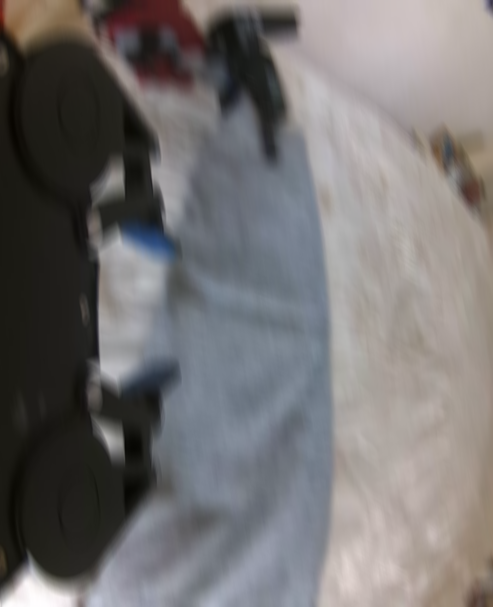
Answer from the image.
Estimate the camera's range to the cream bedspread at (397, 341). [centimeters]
Approximately 33.3 cm
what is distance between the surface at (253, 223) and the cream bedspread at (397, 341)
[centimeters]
Approximately 24.5 cm
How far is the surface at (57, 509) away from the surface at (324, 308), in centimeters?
Approximately 28.2 cm
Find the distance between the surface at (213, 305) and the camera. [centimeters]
Approximately 22.5 cm
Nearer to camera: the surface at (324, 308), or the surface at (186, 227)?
The surface at (186, 227)
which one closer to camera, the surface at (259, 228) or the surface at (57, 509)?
The surface at (57, 509)
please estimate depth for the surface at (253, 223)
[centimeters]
Approximately 27.4 cm
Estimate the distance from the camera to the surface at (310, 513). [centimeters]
Approximately 20.9 cm
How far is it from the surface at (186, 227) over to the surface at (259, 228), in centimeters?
Approximately 7.8 cm
